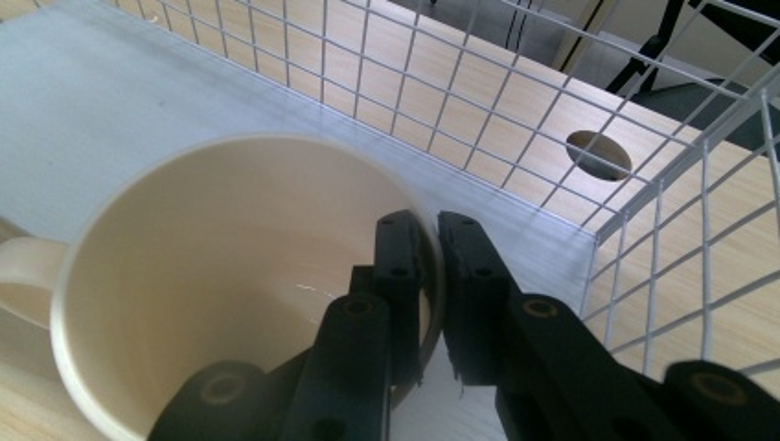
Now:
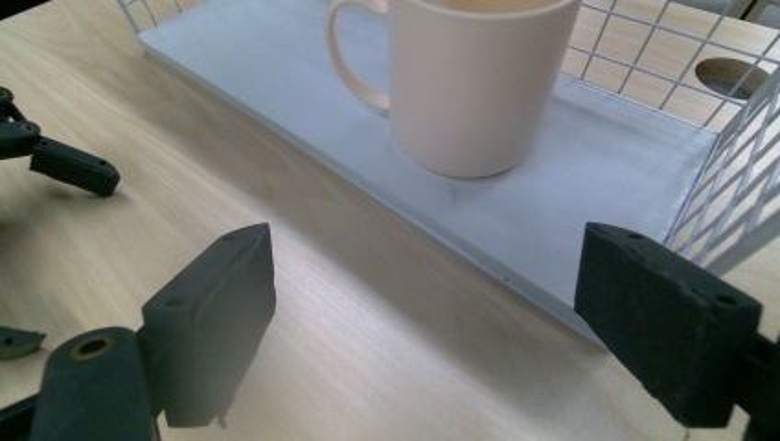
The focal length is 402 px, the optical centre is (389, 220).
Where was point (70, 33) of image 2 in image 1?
out of view
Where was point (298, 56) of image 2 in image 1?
[112, 142]
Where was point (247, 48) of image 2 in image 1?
[29, 128]
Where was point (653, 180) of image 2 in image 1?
hidden
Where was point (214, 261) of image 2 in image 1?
on the gripper
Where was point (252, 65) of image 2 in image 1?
[38, 158]
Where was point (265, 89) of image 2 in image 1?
[58, 200]
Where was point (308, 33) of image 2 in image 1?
[126, 105]
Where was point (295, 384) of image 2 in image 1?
out of view
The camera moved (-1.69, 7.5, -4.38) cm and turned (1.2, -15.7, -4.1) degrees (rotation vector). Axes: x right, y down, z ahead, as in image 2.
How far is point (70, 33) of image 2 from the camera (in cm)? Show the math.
In image 1: out of view, so can't triangulate
Depth ≈ 35.7 cm
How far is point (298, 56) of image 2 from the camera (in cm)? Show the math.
In image 1: (112, 142)
Lens distortion: small
Without the rotation = (112, 142) rotated by (-1.2, 15.7, 4.1) degrees = (257, 147)
Shift in y = 147 - 56 = 91 px
Pixels from centre = 147 - 220 = -73 px
Depth = (focal length * move down - pixels from centre * move ahead) / shift = (402 * 7.5 - (-73) * (-4.38)) / 91 = (3015 - 319.74) / 91 = 2695.26 / 91 = 29.6 cm
